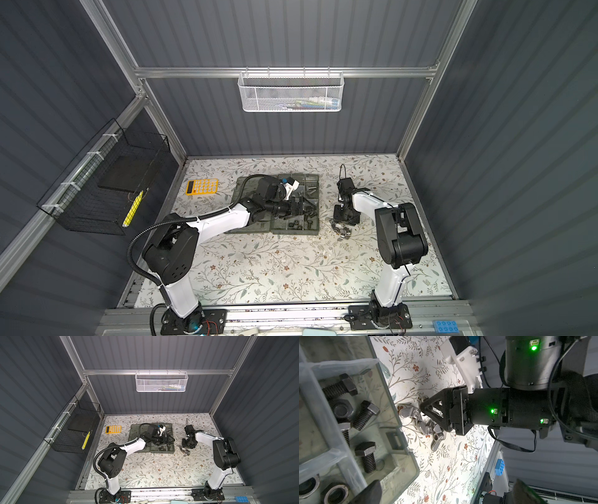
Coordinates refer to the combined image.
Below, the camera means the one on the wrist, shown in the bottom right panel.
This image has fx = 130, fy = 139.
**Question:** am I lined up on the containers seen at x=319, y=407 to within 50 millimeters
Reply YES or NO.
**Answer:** NO

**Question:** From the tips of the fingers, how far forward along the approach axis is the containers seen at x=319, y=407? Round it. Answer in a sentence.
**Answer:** The approach-axis offset between the TCP and the containers seen at x=319, y=407 is 5 centimeters.

